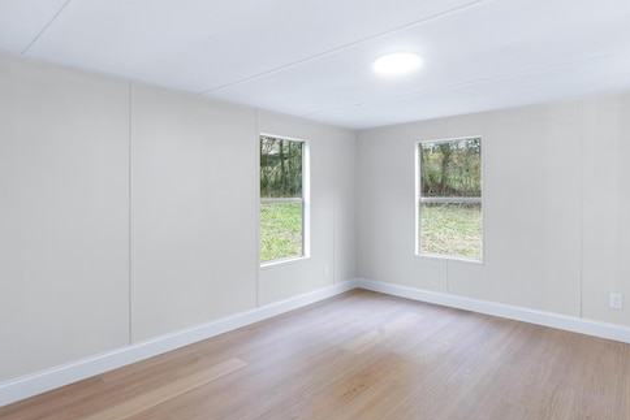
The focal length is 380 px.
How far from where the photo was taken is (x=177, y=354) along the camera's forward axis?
3.19m

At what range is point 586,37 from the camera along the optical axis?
6.75ft

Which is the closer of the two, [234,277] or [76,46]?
[76,46]

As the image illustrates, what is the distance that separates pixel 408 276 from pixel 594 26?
11.0 ft

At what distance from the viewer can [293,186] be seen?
4450mm

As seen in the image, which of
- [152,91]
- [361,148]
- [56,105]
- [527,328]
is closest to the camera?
[56,105]

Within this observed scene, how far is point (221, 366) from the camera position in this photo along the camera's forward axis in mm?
2989

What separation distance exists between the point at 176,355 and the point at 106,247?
1048 millimetres

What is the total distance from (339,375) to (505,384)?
115 centimetres

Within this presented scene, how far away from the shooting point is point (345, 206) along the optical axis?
5.07m

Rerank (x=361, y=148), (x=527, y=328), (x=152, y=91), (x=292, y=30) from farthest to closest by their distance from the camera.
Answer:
(x=361, y=148)
(x=527, y=328)
(x=152, y=91)
(x=292, y=30)

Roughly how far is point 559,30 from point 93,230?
3.23m

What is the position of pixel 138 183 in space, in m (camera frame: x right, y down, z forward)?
(-1.40, -0.21, 3.00)

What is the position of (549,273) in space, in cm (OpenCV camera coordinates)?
(229, 61, 376)

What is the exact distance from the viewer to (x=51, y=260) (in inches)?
102

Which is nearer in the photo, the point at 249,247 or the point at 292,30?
the point at 292,30

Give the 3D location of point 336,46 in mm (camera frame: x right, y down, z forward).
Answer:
(127, -982, 2199)

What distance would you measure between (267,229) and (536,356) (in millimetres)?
2694

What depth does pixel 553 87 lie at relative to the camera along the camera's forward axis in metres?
3.11

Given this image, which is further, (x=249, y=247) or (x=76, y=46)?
(x=249, y=247)

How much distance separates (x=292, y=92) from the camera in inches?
129

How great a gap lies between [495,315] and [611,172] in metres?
1.77

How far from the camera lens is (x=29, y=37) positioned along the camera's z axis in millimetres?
2080
